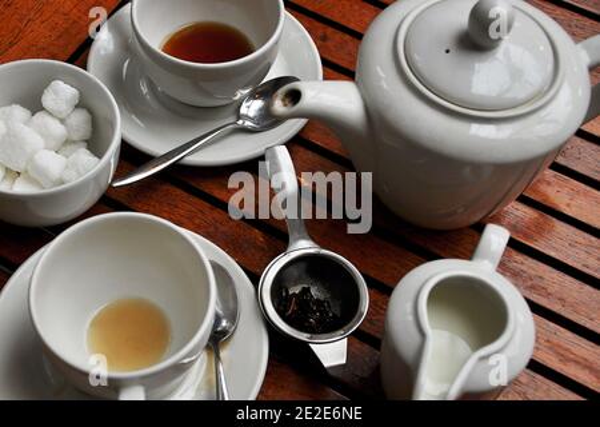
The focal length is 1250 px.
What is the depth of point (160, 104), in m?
0.774
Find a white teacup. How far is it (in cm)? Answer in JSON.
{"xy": [111, 279], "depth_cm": 68.7}
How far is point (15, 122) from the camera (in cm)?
71.9
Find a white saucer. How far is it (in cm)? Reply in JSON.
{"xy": [187, 120], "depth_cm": 76.9}
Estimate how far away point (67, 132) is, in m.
0.729
